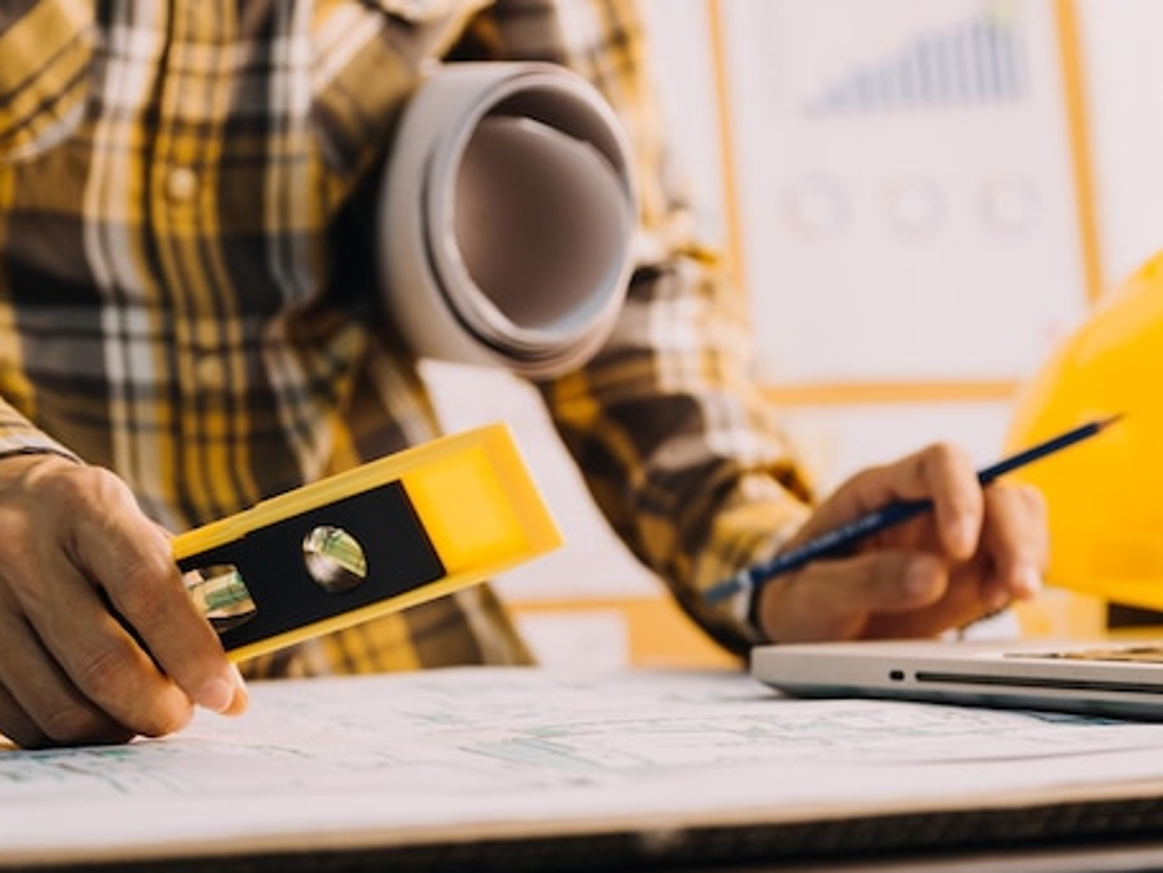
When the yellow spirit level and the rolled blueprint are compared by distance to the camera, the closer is the yellow spirit level.
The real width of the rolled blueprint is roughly 12.2 cm.
